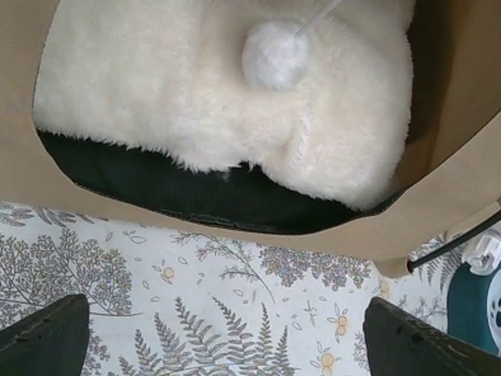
Input: Facing the camera, which way do I nudge the dangling pom-pom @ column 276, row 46 so it gets nearer the teal pet feeder, my left or right?
Output: left
Input: Suppose something hits the teal pet feeder on the side opposite the dangling pom-pom. Does the teal pet feeder move right or left in the image?
Output: left
Input: Ranking the objects by how close they appear to the image's bottom edge, closest first, does the dangling pom-pom rank above the teal pet feeder?
Output: no
Input: With view-space z negative in front of the camera, would the dangling pom-pom or the teal pet feeder have a z of smaller magnitude? Answer the dangling pom-pom or the teal pet feeder.
Output: the dangling pom-pom
